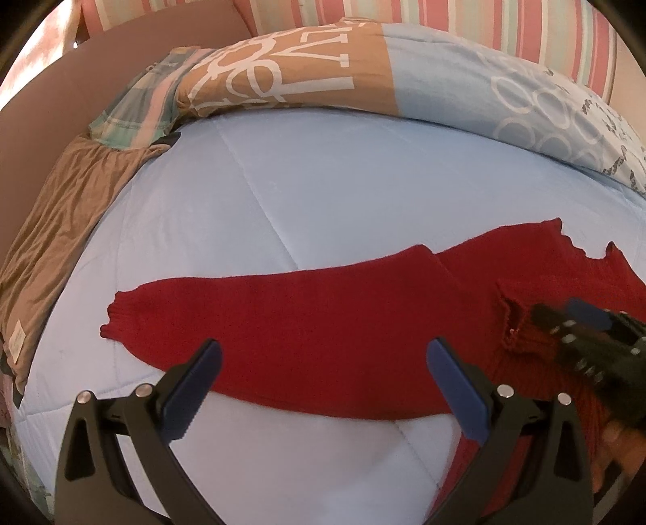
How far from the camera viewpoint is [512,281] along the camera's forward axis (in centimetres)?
18.9

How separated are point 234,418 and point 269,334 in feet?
0.257

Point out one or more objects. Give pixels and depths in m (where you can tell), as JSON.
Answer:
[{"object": "brown cloth", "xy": [68, 209]}, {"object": "rolled duvet", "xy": [290, 72], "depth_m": 0.376}, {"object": "light-blue quilt", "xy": [323, 182], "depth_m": 0.308}]

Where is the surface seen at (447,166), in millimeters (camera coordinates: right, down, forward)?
(177, -142, 303)

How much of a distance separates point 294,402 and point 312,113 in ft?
1.653

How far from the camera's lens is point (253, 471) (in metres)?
0.136

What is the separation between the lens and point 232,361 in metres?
0.186

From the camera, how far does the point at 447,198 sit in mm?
267

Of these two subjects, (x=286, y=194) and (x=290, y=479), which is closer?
(x=290, y=479)

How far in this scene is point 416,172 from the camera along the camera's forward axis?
11.82 inches

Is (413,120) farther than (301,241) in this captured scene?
Yes

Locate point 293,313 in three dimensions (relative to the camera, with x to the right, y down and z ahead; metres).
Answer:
(-0.025, 0.040, 0.206)

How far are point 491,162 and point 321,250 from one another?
313mm

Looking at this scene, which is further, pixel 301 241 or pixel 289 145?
pixel 289 145

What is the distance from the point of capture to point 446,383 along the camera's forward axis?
0.087 m

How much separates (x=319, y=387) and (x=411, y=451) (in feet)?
0.284

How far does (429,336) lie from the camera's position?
0.579ft

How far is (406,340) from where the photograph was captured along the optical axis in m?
0.178
